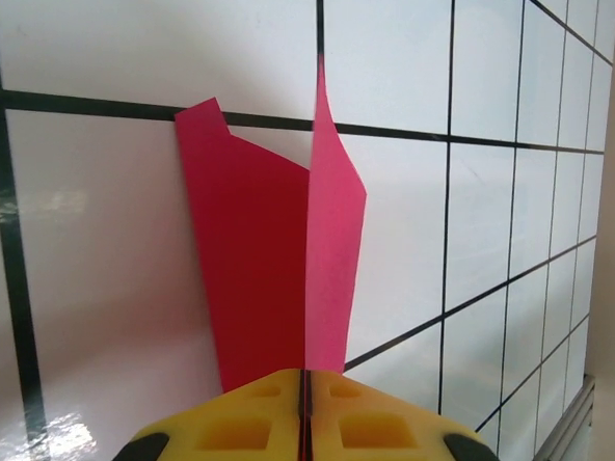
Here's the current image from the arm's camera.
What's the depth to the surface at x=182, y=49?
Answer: Roughly 113 mm.
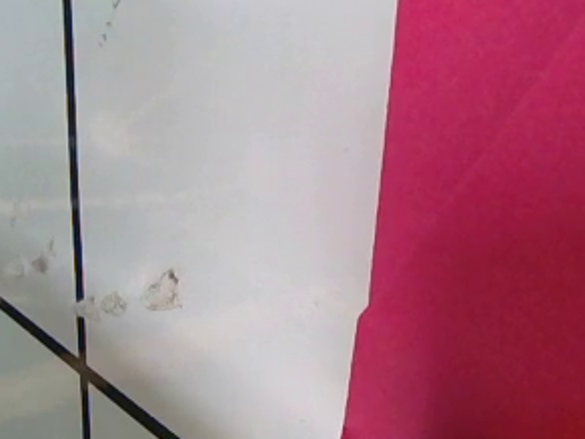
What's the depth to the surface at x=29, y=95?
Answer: Roughly 184 mm.
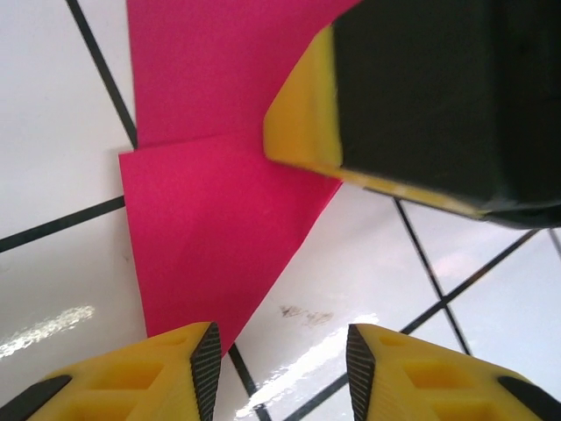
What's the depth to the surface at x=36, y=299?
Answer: Roughly 108 mm.
